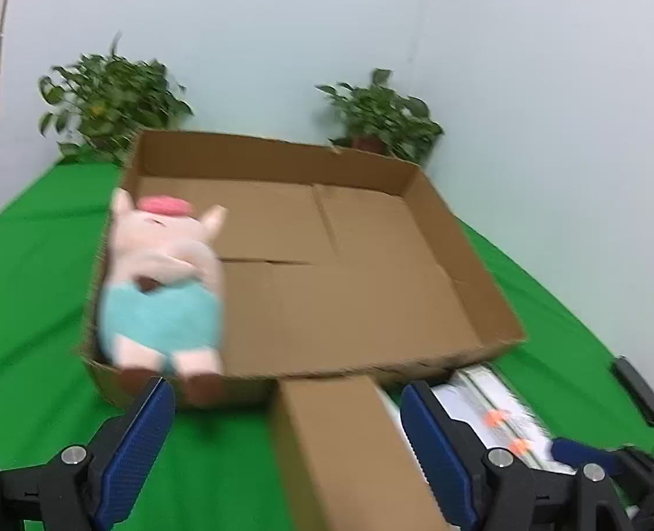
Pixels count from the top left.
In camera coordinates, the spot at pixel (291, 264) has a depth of 43.1 cm.
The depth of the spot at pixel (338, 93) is 121.4 cm.
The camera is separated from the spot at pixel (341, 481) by 20.0 cm.
